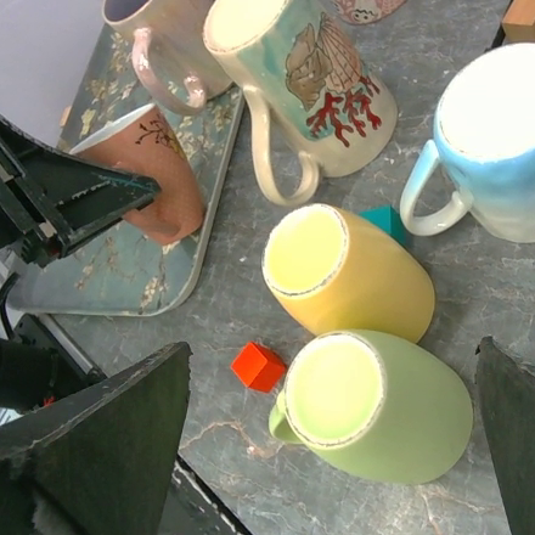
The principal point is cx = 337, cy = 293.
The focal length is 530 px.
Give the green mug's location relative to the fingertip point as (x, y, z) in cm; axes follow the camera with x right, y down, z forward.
(1.8, 3.5, 8.9)
